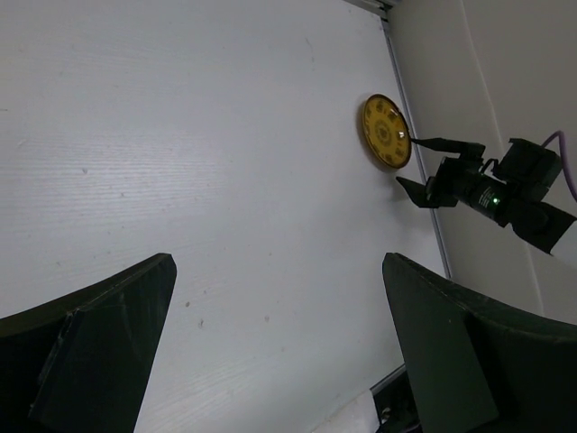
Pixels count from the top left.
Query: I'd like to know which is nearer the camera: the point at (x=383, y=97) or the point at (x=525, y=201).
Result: The point at (x=525, y=201)
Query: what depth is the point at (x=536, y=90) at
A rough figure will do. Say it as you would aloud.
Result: Six hundred forty-two millimetres
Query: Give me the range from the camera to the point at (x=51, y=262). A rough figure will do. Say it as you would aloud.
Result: Three hundred seventeen millimetres
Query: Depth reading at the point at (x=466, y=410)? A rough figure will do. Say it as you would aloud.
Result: Seventy-nine millimetres
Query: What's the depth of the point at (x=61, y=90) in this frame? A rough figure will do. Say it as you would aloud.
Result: Three hundred forty-eight millimetres
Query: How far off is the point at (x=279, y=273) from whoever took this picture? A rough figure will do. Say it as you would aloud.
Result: Four hundred seventy-six millimetres
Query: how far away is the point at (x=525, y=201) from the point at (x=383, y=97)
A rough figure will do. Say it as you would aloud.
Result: Three hundred thirty-three millimetres
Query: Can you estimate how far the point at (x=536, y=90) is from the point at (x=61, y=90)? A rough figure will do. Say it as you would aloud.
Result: Seven hundred fifty millimetres
